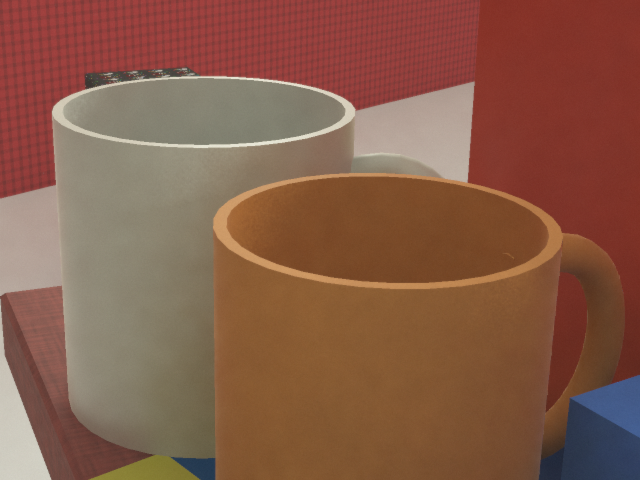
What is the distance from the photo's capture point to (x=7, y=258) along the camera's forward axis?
2.38 metres

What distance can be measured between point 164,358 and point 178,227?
0.132 feet

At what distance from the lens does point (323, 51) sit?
348.3 cm

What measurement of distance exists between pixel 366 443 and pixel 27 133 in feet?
8.67

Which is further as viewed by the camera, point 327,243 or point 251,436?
point 327,243

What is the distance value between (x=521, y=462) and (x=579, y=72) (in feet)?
0.39

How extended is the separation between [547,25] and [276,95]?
10.0 cm

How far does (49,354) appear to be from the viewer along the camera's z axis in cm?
40.0

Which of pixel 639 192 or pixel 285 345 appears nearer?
pixel 285 345

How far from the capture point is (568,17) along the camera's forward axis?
1.039ft

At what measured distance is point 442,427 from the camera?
9.25 inches

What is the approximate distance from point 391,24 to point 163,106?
3384mm

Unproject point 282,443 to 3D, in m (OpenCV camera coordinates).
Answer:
(-0.008, 0.043, 0.242)

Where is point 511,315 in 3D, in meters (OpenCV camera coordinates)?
(0.039, 0.015, 0.234)

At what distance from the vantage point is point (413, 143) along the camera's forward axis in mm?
3310

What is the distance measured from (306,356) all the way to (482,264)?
7.4cm

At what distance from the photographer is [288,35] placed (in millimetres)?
3352

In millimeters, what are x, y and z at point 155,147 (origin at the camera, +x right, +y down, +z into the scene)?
(-44, -25, 305)

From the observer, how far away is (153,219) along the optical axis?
0.31m

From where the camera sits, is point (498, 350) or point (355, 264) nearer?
point (498, 350)

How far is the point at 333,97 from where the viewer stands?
364mm
